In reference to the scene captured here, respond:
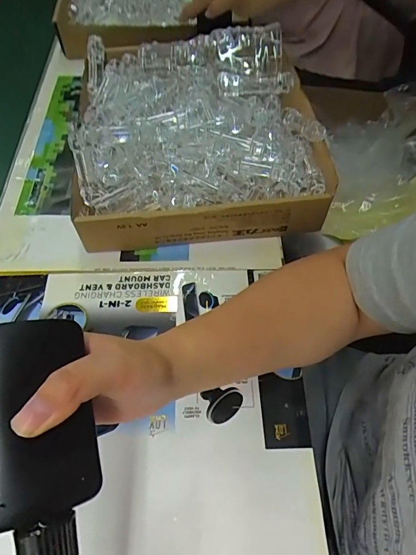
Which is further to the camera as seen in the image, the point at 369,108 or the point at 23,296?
the point at 369,108

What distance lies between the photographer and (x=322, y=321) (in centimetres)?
33.9

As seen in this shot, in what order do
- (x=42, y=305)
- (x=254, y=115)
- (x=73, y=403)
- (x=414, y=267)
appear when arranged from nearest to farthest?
(x=73, y=403)
(x=414, y=267)
(x=42, y=305)
(x=254, y=115)

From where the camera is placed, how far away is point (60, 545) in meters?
0.177

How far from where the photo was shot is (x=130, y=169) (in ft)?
1.479

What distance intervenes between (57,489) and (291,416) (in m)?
0.223

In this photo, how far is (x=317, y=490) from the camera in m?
0.317

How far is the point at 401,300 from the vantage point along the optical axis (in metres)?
0.309

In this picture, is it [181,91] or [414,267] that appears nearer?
[414,267]

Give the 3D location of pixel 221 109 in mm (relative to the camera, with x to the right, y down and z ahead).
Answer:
(16, -201, 473)

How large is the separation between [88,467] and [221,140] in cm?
34.0

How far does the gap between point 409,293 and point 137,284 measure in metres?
0.261

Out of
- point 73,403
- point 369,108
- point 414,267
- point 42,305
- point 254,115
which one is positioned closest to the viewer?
point 73,403

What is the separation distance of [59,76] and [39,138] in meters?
0.152

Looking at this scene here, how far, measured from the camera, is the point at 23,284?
1.387 feet

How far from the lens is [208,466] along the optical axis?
0.327 m

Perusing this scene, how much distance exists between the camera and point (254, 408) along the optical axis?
35.2 centimetres

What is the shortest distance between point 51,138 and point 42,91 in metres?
0.118

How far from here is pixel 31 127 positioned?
56.3cm

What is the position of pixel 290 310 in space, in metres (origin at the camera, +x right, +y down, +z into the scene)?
(0.069, 0.028, 0.329)

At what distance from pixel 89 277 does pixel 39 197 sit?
13.9 centimetres

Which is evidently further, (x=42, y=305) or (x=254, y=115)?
(x=254, y=115)

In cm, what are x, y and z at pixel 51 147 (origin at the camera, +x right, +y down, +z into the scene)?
(-21.5, -17.8, 54.0)
